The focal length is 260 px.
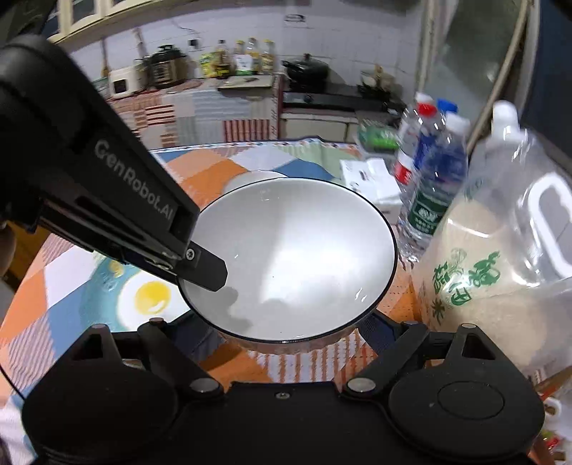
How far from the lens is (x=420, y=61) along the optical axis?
0.863 m

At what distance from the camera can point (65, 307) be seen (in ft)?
1.044

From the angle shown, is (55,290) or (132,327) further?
(55,290)

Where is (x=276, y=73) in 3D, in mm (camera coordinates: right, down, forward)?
(-32, -1097, 1423)

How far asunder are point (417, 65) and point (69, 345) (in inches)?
57.99

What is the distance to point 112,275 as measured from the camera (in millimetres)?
326

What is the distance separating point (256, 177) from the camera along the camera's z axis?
0.448 m

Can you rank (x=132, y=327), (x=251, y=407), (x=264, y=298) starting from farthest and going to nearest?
(x=132, y=327) → (x=264, y=298) → (x=251, y=407)

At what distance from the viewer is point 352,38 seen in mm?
1239

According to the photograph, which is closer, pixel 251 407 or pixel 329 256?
pixel 251 407

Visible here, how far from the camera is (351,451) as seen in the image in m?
0.038

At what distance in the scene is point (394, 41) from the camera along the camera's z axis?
47.70 inches

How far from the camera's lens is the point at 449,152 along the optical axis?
26.8 centimetres

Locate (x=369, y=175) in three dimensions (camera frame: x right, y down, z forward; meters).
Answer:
(0.157, -0.131, 0.453)

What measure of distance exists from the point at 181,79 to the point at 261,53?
528 mm

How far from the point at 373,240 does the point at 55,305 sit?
471 millimetres

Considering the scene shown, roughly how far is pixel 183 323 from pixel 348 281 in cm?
8.8

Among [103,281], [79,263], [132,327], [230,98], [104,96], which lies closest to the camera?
[132,327]

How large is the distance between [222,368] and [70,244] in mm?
407

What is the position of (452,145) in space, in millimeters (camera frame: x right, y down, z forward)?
(209, -125, 262)

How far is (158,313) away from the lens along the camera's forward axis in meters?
0.298

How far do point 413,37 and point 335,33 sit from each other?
52.7cm

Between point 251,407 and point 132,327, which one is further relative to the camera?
point 132,327
